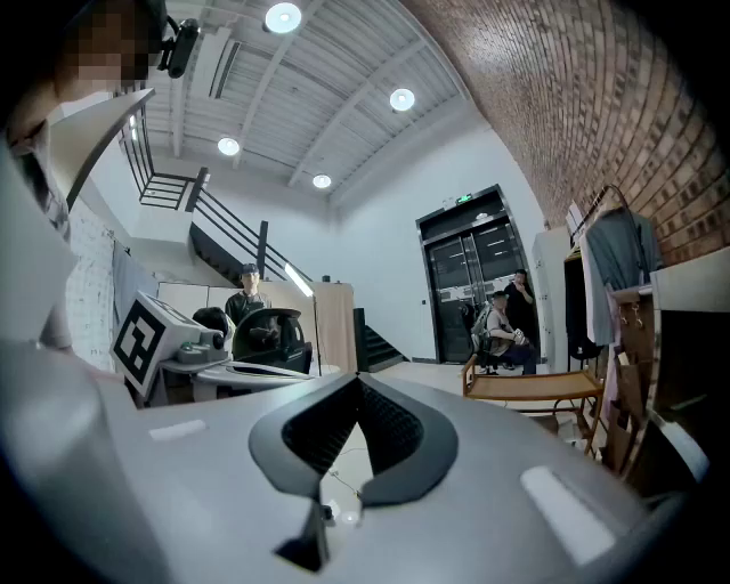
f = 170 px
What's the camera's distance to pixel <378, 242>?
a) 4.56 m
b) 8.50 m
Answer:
a)
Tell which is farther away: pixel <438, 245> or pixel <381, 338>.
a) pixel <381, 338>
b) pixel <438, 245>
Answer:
a)
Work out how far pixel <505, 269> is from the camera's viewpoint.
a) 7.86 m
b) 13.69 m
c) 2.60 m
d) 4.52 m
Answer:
c)
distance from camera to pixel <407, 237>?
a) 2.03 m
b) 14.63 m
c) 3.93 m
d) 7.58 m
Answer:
c)
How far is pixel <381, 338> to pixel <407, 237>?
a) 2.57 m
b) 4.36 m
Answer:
a)
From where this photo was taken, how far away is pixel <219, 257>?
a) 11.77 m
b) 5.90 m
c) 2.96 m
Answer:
c)
